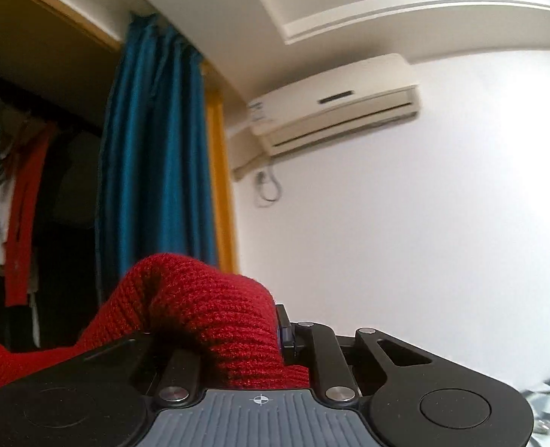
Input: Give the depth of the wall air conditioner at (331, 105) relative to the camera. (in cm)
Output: That's 125.9 cm.
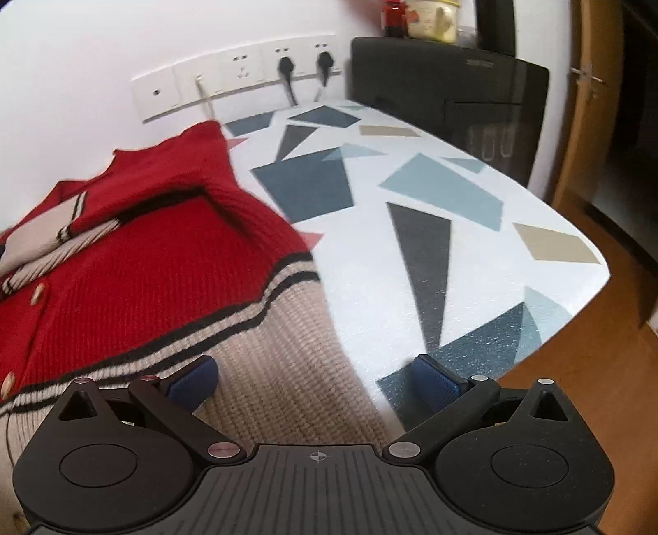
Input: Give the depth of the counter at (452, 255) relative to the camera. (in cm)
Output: That's 21.8 cm.
